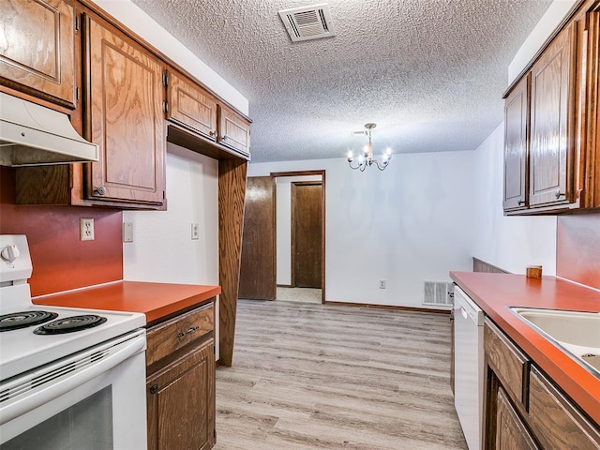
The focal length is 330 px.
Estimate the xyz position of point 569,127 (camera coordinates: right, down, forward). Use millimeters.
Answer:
(1079, -392, 1324)

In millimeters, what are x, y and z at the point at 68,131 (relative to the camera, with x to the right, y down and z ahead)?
(-833, -336, 1192)

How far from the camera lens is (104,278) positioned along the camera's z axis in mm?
1748

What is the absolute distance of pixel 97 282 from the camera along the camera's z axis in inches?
67.2

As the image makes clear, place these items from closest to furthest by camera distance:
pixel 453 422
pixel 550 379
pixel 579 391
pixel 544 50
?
pixel 579 391, pixel 550 379, pixel 544 50, pixel 453 422

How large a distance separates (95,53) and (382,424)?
8.17 feet

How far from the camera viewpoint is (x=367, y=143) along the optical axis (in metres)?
4.09

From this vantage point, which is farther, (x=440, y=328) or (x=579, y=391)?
(x=440, y=328)

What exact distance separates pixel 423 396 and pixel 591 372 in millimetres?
1820

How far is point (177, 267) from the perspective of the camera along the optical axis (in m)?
2.29

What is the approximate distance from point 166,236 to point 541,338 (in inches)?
79.6

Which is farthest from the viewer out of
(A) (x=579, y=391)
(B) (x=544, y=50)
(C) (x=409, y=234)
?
(C) (x=409, y=234)

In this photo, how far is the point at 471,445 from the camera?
5.51ft

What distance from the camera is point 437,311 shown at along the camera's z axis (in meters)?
4.61

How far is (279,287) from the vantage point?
6484mm

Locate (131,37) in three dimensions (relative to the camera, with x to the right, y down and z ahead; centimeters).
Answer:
(-77, -86, 152)

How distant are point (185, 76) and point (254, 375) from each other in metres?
2.26

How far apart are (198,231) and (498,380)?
2.06m

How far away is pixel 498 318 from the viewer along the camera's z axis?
1311 millimetres

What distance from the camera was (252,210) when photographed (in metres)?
5.48

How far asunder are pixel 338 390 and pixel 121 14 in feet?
8.76

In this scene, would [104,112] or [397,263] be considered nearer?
[104,112]
